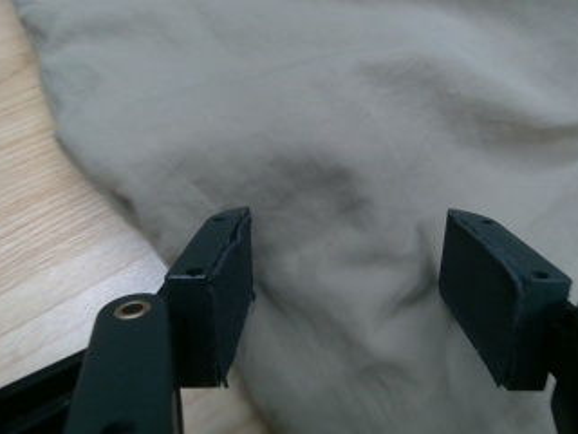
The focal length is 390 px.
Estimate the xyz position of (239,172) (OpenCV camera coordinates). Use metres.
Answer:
(-0.014, -0.012, 0.111)

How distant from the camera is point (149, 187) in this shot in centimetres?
10.7

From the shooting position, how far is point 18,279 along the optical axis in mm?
121

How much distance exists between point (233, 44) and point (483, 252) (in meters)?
0.118

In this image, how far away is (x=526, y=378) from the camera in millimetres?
69

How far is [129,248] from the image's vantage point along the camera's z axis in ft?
0.394

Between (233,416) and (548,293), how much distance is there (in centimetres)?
7.5

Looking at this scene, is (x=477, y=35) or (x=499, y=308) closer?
(x=499, y=308)

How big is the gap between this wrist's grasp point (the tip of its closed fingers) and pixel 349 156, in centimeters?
2.6

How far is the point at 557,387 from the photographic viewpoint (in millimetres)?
66

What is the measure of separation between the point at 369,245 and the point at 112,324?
0.063 m

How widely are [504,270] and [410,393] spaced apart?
3.5cm

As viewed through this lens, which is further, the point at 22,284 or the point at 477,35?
the point at 477,35

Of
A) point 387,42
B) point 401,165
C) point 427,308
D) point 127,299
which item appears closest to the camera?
point 127,299

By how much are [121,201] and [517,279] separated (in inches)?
3.94

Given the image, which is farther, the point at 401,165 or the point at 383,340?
the point at 401,165

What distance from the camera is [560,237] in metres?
0.104

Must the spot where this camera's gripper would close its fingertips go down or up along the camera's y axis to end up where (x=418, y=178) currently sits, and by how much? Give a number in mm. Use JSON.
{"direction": "up", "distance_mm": 19}

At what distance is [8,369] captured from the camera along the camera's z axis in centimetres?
11.0

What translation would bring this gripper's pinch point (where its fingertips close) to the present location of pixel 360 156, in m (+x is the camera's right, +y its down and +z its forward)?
(0.006, -0.026, 0.003)

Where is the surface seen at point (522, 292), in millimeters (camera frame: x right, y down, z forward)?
(41, 13, 66)

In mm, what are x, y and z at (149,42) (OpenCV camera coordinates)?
(-52, -65, 148)

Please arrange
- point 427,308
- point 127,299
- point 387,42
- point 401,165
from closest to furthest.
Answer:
point 127,299 → point 427,308 → point 401,165 → point 387,42

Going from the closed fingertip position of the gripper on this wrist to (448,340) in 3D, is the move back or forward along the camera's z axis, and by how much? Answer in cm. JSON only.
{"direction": "back", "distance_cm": 2.3}

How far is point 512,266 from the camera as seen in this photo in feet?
0.230

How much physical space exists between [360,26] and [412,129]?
59 mm

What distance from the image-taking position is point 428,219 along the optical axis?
4.24 inches
